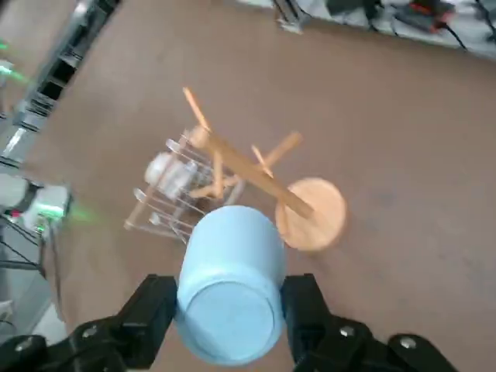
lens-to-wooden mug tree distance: 59.1 cm
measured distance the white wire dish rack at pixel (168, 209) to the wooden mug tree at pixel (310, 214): 43.1 cm
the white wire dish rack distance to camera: 84.5 cm
